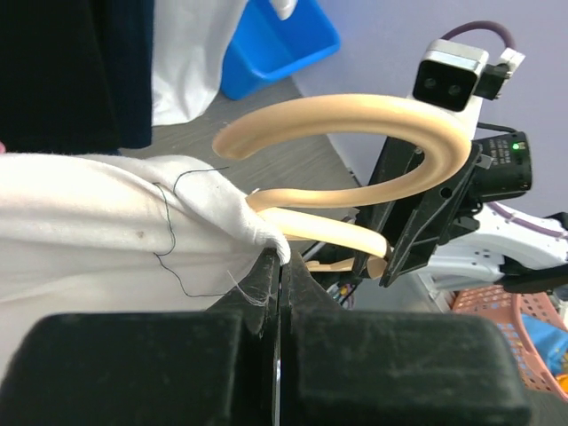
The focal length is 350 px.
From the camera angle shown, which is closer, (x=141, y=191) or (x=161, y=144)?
(x=141, y=191)

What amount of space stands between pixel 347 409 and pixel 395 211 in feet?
0.807

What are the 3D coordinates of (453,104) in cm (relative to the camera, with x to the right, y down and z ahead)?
(12.9, -8.4, 26.3)

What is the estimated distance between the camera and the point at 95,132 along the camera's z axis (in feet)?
1.012

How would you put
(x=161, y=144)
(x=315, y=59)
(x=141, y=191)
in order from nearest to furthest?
1. (x=141, y=191)
2. (x=161, y=144)
3. (x=315, y=59)

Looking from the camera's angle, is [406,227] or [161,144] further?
[161,144]

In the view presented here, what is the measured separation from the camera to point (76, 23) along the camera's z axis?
0.698 feet

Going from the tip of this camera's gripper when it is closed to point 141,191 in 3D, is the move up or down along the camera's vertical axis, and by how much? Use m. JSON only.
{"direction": "up", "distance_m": 0.026}

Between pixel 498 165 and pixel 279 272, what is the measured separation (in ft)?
0.937

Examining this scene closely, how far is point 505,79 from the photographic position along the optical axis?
242mm

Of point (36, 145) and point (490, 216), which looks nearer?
point (36, 145)

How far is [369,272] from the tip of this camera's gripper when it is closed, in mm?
100

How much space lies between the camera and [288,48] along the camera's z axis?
84.3cm

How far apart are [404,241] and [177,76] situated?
526mm

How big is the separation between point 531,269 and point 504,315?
1.152 feet

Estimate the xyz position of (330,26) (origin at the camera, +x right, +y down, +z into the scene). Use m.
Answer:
(0.104, -0.421, 0.771)

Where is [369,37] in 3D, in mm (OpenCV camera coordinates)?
(184, -382, 745)

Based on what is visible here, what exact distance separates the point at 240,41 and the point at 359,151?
38.4 cm

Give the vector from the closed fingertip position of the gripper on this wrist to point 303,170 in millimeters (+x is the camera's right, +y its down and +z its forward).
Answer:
(46, -113, 617)

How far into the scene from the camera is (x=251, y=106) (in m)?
0.735

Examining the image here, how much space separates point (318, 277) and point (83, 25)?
55.8 cm

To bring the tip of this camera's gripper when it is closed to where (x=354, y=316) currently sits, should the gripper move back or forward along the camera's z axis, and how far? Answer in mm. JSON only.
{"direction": "back", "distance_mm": 115}

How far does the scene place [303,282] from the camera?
101 mm

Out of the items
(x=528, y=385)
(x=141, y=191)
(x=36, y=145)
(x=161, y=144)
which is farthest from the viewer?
(x=161, y=144)

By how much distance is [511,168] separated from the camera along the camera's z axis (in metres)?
0.306

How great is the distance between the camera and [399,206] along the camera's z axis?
0.261 metres

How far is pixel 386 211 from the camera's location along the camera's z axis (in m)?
0.244
